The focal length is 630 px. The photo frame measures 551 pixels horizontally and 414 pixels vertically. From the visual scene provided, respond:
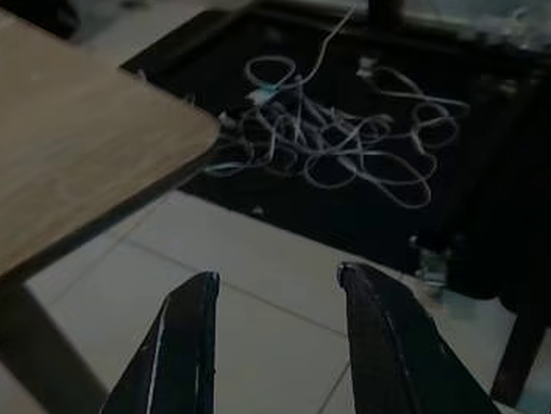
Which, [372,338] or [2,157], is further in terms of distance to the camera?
[2,157]

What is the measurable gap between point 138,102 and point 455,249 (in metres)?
0.839

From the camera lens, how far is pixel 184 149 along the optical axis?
36.1 cm

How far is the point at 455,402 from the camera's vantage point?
0.251 ft

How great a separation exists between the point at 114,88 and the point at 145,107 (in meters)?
0.040

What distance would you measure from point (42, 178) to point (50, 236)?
2.19 inches

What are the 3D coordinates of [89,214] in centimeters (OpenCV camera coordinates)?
(-9.7, 0.4, 32.3)

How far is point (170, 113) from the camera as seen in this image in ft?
1.289

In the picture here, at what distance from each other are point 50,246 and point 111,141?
90 mm

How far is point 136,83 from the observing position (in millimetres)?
431

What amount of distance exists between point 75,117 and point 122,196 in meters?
0.101

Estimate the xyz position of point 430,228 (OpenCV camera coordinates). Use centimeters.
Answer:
(26.7, 3.8, 112.2)

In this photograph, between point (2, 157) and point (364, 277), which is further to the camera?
point (2, 157)

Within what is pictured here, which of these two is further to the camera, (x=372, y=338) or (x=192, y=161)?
(x=192, y=161)

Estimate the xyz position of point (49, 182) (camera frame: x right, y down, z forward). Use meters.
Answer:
(-0.129, -0.014, 0.351)

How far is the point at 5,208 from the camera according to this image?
33.7 centimetres

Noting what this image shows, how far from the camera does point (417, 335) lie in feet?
0.285

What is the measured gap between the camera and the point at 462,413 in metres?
0.075

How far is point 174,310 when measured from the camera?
9.4cm

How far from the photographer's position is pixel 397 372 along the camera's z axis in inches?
3.19
